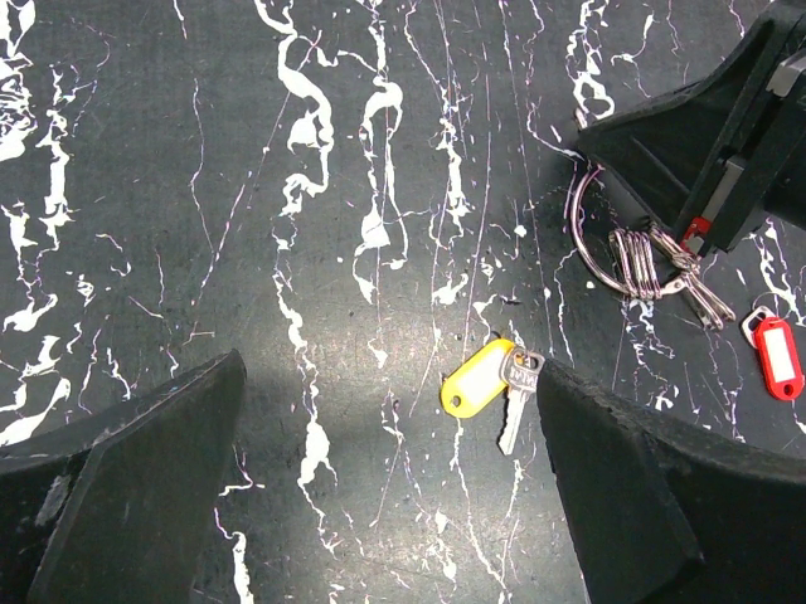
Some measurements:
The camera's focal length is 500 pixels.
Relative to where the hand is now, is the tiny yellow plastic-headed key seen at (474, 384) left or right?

Right.

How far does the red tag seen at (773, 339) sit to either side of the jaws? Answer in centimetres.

22.2 cm to the right.

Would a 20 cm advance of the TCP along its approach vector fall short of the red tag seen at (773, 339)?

No.

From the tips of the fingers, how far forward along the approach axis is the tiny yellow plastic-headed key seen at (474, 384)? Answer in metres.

0.046 m.

